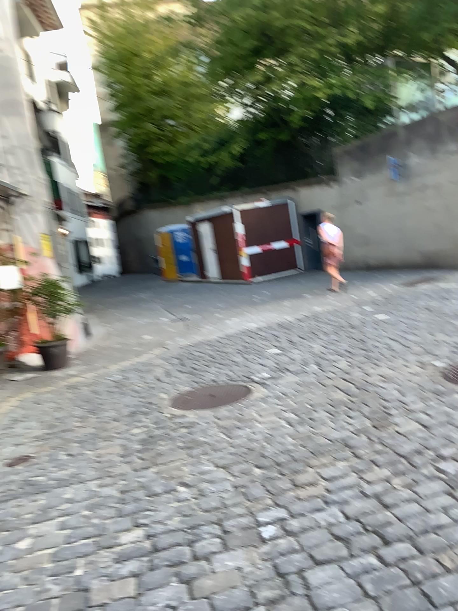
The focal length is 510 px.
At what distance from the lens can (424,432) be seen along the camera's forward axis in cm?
295

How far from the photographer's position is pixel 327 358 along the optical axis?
16.3 ft

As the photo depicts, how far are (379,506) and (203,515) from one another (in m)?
0.82

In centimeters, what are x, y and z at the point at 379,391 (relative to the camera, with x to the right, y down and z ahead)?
(112, 69, 375)

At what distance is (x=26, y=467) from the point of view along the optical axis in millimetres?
3375

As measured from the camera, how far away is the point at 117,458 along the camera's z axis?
3.29 m

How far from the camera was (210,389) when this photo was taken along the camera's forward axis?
178 inches

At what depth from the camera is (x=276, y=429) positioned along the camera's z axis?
3389mm

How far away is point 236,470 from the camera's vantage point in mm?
2875

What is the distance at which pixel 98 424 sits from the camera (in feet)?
13.3

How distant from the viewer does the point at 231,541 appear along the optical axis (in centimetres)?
219

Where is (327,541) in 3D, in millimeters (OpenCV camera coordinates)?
(407, 999, 2086)

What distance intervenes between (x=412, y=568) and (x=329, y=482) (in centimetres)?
73

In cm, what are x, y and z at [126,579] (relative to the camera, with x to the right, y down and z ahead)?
(-41, 113, 204)

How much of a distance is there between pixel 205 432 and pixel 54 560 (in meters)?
1.44

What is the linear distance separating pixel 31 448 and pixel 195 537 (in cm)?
198
